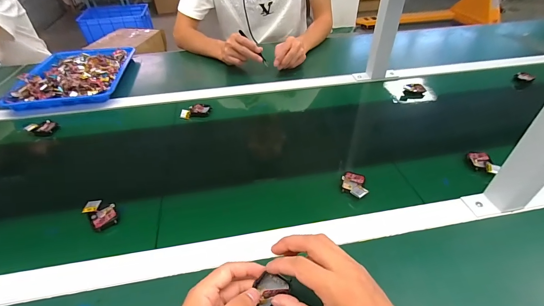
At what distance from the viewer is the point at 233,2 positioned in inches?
35.31

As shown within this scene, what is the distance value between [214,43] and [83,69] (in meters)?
0.351

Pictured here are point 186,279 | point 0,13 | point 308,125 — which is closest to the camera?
point 186,279

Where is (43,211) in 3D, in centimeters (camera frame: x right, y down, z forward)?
(-122.7, 31.3, 154.2)

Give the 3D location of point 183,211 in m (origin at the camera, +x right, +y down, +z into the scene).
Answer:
(-0.143, 0.094, 0.463)

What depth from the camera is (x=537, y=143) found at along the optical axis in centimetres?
36.4

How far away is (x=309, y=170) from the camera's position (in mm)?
1340

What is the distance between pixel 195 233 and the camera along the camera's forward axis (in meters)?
0.463

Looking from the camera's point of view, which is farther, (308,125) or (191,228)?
(308,125)

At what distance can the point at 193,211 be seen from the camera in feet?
1.541

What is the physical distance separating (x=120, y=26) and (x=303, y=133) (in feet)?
6.154

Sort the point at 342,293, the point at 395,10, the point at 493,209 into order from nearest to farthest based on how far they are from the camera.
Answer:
the point at 342,293 < the point at 493,209 < the point at 395,10

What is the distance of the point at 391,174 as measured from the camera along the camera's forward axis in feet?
1.630

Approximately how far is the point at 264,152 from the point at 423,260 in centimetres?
84.2

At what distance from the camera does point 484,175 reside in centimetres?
47.7

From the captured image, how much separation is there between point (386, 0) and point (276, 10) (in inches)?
15.72

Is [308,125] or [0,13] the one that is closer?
[0,13]

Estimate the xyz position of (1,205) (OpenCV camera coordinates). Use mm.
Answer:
(-1315, 251, 1395)

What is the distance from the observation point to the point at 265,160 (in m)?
1.197

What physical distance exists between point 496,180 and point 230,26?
0.853 m

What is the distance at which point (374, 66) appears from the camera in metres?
0.714

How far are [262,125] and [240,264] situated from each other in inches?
32.80

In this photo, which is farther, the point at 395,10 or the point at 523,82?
the point at 523,82
